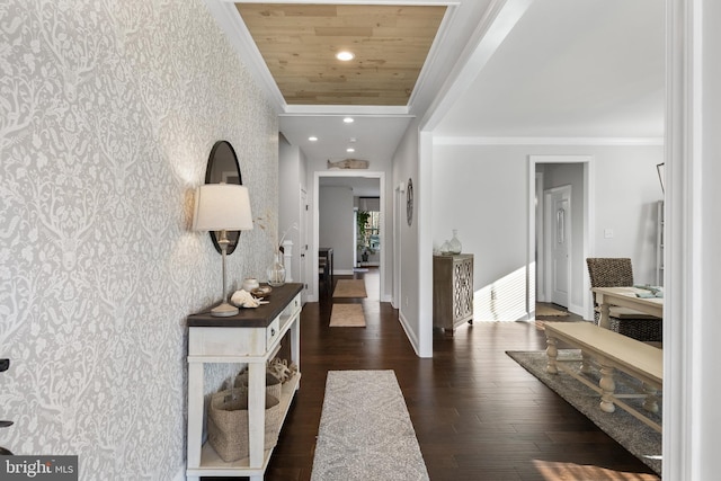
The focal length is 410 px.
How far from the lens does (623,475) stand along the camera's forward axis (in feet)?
6.65

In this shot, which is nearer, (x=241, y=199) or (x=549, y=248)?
(x=241, y=199)

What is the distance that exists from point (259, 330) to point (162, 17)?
1.38m

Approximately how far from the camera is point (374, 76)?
133 inches

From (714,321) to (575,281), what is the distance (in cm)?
593

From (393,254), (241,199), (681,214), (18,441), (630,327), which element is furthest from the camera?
(393,254)

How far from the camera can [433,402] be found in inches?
114

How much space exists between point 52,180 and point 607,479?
2591 millimetres

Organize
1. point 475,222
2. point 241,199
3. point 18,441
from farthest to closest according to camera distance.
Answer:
point 475,222 → point 241,199 → point 18,441

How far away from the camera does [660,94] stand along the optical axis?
384 cm

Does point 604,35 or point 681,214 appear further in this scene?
point 604,35

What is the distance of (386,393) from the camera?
3018mm

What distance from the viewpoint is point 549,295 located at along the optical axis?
691 centimetres

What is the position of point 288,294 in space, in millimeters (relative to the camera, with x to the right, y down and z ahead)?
(-464, 351, 2643)

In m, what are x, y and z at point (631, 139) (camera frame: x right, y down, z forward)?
(3.68, -1.38, 5.53)

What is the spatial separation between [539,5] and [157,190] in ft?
7.44

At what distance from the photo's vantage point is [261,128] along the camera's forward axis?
11.3 feet

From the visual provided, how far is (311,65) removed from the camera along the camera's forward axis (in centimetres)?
319

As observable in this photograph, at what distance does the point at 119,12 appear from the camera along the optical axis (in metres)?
1.36

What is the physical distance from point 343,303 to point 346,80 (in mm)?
4208

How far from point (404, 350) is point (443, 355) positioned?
392 mm

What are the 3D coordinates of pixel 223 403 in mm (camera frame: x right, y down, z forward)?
(-718, 857, 2137)

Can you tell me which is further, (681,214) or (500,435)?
(500,435)
